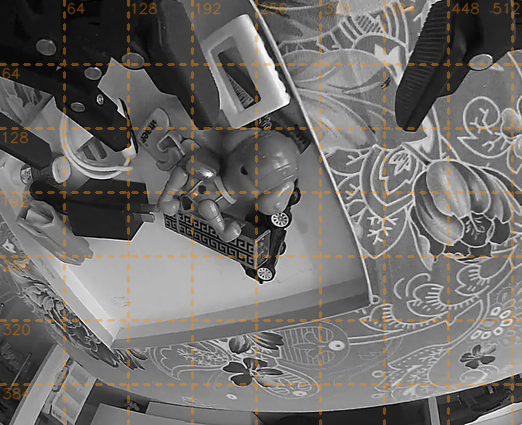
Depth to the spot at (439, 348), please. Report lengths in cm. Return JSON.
{"result_cm": 26.0}
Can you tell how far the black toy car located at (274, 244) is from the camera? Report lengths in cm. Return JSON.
{"result_cm": 20.3}
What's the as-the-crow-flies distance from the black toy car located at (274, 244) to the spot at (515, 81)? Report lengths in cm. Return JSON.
{"result_cm": 18.7}
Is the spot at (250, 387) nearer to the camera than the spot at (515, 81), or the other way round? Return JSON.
{"result": "spot at (515, 81)"}
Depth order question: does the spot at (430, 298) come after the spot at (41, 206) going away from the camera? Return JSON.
{"result": true}
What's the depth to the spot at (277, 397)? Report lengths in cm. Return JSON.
{"result_cm": 34.8}
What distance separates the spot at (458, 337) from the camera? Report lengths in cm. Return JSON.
{"result_cm": 25.0}
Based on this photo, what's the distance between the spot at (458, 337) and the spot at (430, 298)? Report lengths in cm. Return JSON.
{"result_cm": 6.8}
